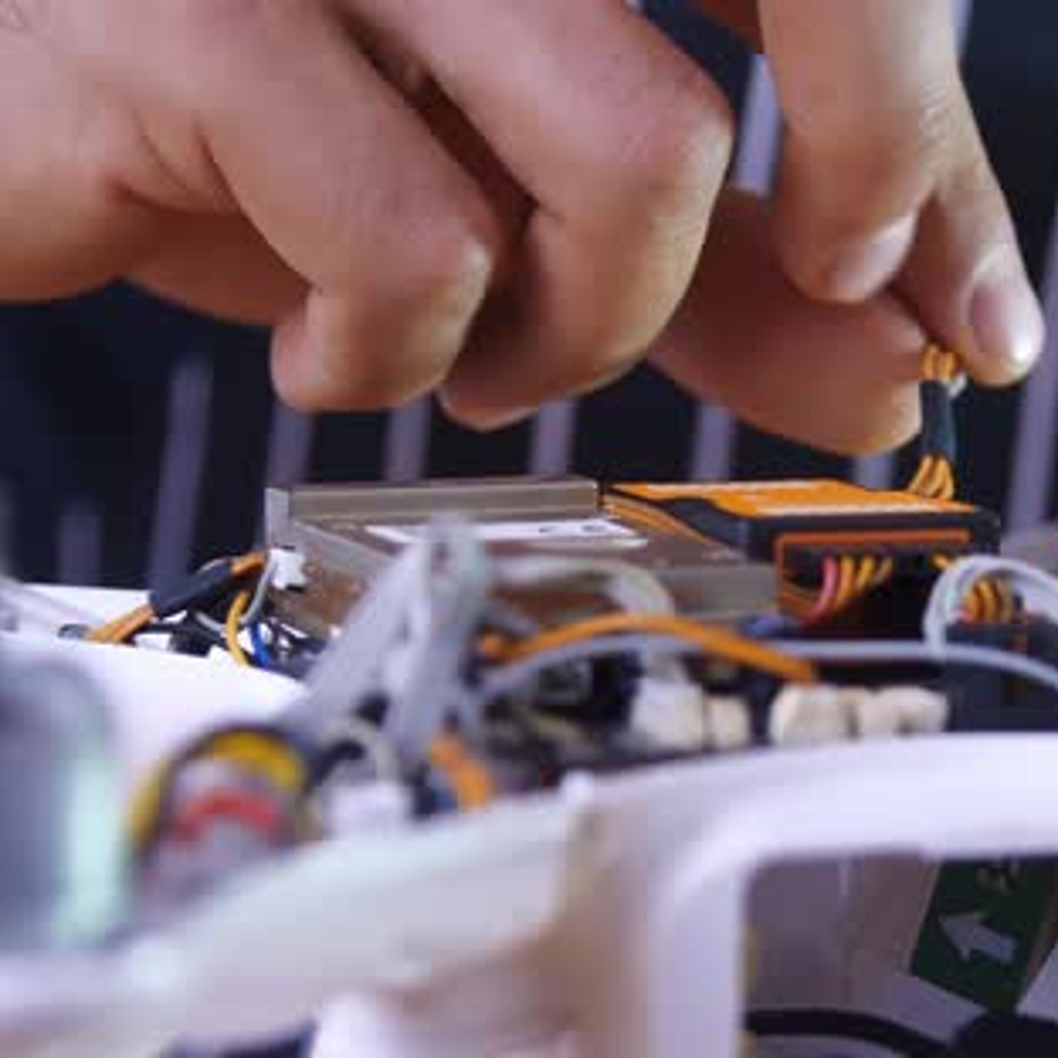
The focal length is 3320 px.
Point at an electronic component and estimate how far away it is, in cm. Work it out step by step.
Position in the image: (503, 527)
Edges: (266, 527), (774, 581)
Span in pixels = √((774 − 266)² + (581 − 527)²) = 511 px
True span ≈ 7.1 cm
Depth = focal length × true span / span in pixels = 3320 × 7.1 / 511 = 46.1 cm
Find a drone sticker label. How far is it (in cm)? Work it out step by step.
Position in the image: (991, 927)
Edges: (937, 985), (1056, 859)
Span in pixels = √((1056 − 937)² + (985 − 859)²) = 173 px
True span ≈ 2.3 cm
Depth = focal length × true span / span in pixels = 3320 × 2.3 / 173 = 44.1 cm
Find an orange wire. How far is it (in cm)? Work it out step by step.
Position in the image: (679, 632)
Edges: (520, 642), (812, 666)
Span in pixels = √((812 − 520)² + (666 − 642)²) = 293 px
True span ≈ 3.5 cm
Depth = focal length × true span / span in pixels = 3320 × 3.5 / 293 = 39.7 cm
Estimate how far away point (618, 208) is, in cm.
59.0
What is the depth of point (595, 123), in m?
0.58
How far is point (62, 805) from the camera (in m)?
0.32
